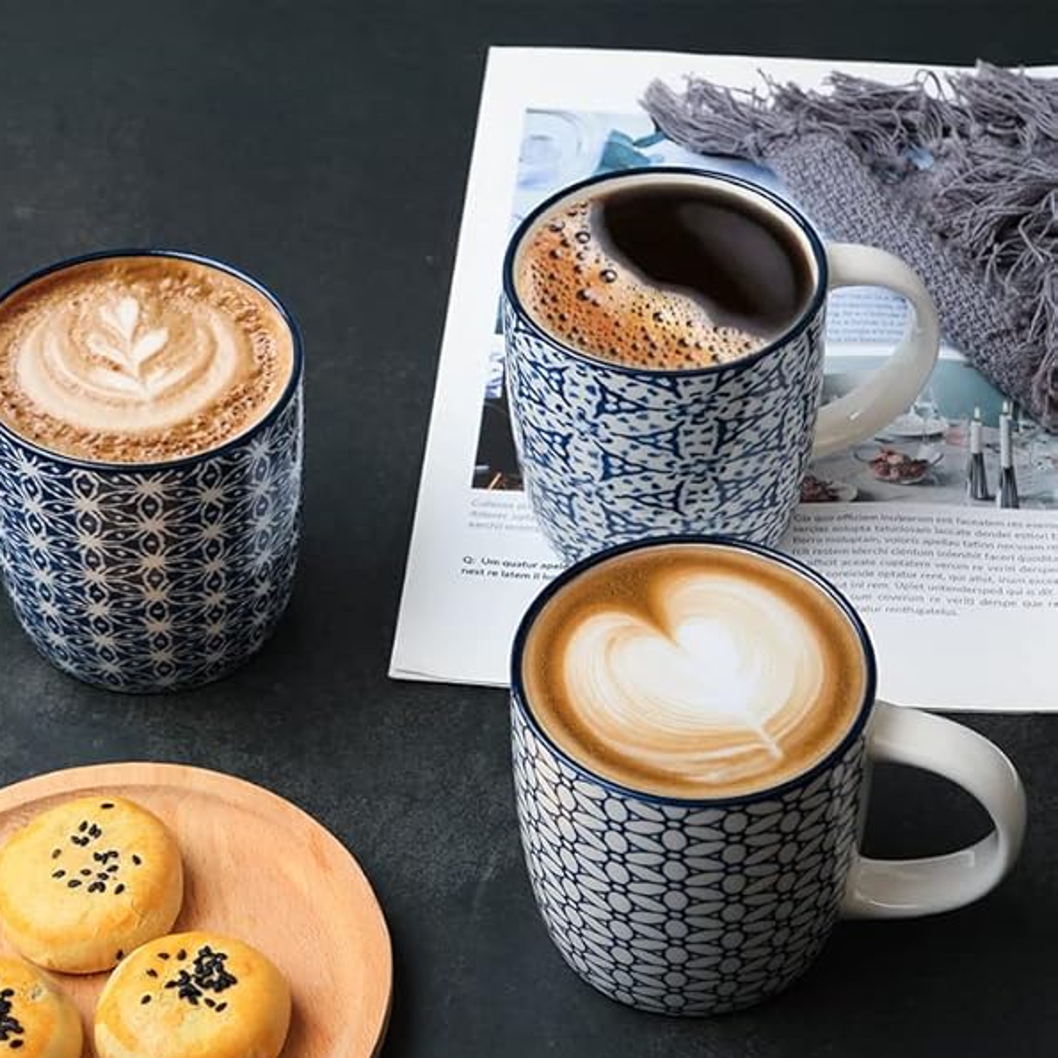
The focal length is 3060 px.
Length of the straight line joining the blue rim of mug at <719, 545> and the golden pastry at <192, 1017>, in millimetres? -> 178mm.
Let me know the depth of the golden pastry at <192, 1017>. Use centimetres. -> 74.8cm.
